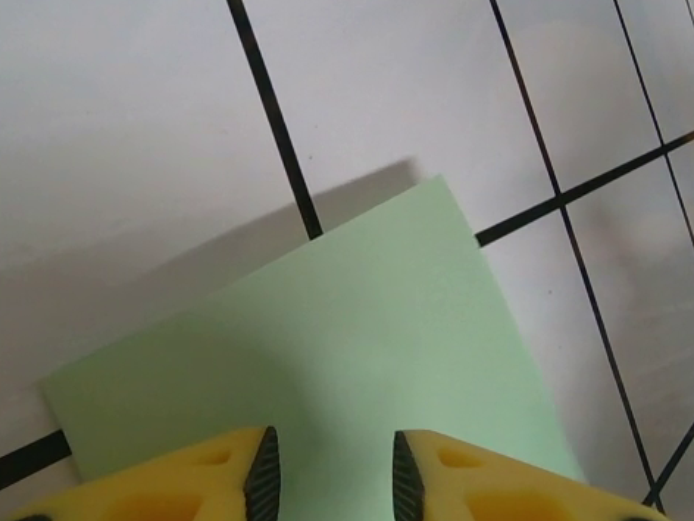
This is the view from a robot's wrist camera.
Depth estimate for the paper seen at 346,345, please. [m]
0.120 meters

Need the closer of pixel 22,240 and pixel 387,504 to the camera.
pixel 22,240

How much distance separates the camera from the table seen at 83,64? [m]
0.093 meters

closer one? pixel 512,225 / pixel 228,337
pixel 228,337

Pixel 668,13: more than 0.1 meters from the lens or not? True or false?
true

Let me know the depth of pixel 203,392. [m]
0.098 meters

